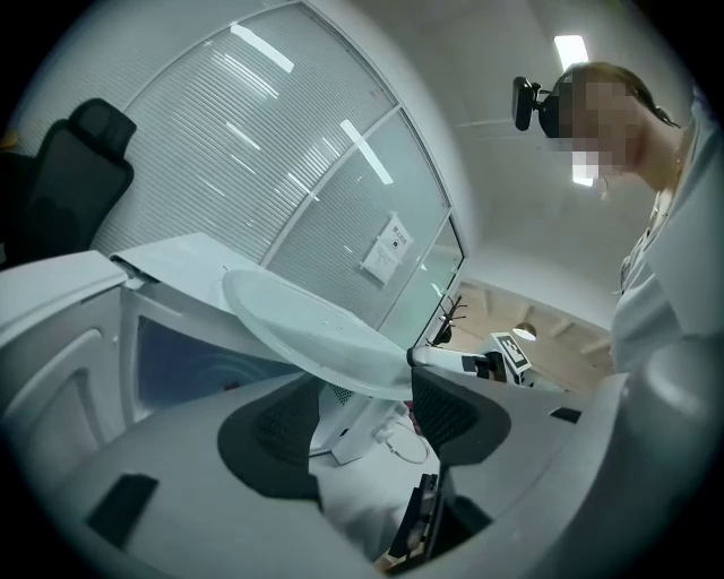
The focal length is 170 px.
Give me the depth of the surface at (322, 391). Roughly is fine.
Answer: 12 in
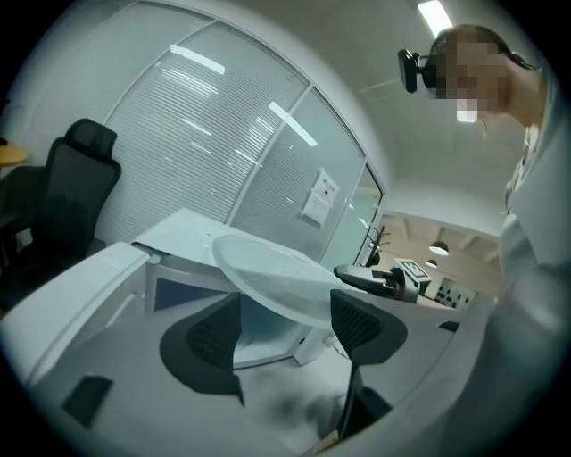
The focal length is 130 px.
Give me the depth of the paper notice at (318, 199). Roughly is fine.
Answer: 47 in
